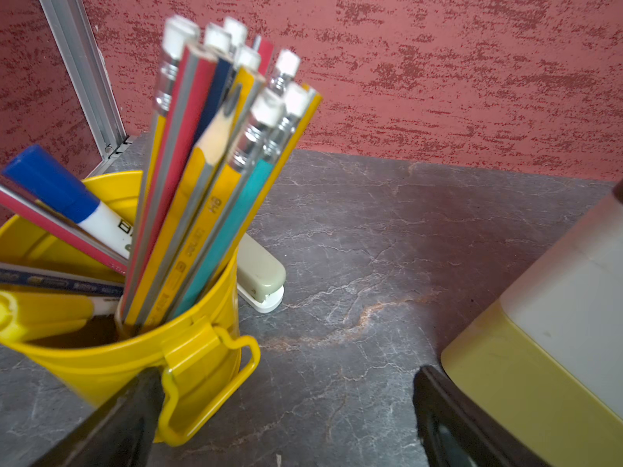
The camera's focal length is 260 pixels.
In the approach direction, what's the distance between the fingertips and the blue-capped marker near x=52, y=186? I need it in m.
0.043 m or so.
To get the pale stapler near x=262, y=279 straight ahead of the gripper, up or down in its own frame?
For pointing at the pale stapler near x=262, y=279, the required vertical shift in gripper coordinates is down.
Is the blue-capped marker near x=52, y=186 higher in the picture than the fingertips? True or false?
True.
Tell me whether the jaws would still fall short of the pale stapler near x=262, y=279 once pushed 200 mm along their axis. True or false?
false
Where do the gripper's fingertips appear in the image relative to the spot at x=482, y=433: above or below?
In the image, the gripper's fingertips are above the spot at x=482, y=433.
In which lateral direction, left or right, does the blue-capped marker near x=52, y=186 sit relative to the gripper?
left
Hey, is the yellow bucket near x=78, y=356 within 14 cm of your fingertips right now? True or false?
true
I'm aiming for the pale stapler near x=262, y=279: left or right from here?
Left, judging by the image.
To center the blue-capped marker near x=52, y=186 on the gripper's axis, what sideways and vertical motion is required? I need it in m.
You'd move 0.097 m to the left and 0.055 m up.
